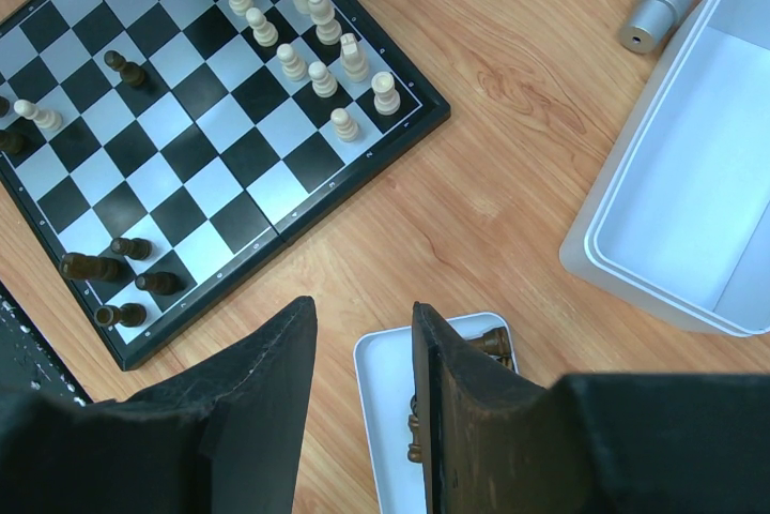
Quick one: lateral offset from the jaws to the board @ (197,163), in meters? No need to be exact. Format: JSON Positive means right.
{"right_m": -0.12}
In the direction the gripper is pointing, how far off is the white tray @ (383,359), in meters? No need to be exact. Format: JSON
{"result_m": 0.06}
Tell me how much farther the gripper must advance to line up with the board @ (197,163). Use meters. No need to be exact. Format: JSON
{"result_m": 0.17}
